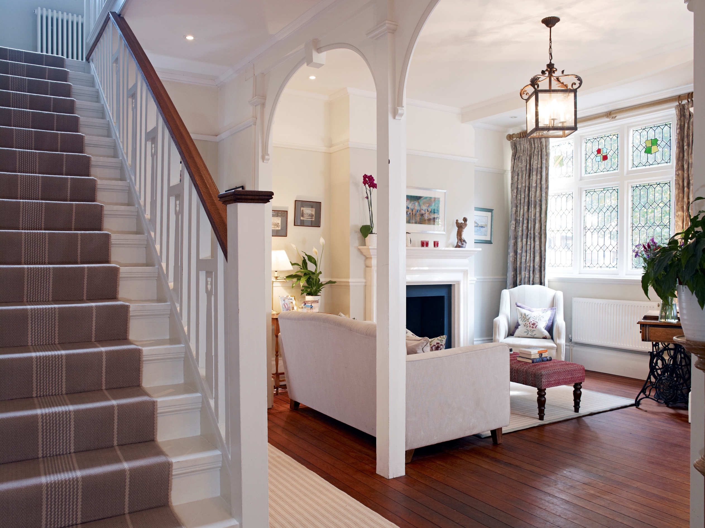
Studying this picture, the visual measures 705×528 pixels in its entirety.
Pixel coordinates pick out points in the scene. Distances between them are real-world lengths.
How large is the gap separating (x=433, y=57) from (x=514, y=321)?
3.20 m

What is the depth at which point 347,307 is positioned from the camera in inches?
232

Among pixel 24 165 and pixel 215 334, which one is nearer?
pixel 215 334

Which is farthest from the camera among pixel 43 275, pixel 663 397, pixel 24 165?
pixel 663 397

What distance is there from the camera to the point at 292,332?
178 inches

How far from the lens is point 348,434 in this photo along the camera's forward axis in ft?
13.4

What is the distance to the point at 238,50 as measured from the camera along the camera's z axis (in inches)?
197

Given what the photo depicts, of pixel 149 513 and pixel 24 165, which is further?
pixel 24 165

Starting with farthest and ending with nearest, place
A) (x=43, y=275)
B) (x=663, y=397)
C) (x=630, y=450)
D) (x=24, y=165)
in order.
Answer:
(x=663, y=397), (x=630, y=450), (x=24, y=165), (x=43, y=275)

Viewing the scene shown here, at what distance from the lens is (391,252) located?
3258 mm

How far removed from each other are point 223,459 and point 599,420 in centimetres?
351

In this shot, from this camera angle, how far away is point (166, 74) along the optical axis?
18.2 feet

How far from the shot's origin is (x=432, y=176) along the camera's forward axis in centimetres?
659

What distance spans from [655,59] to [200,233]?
4698 millimetres

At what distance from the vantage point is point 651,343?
19.3ft

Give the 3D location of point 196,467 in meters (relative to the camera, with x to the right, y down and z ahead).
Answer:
(-0.57, 0.74, 2.01)

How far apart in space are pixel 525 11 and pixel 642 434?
10.7 ft

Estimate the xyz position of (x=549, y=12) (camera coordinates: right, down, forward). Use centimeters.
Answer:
(147, -188, 412)

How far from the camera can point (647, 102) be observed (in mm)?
5832

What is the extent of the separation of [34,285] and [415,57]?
3.75 meters

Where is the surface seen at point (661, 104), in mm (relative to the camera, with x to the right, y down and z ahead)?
(3180, -1645, 5672)

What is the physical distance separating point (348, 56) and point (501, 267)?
3690 mm

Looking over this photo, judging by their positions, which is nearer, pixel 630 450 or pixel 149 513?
pixel 149 513
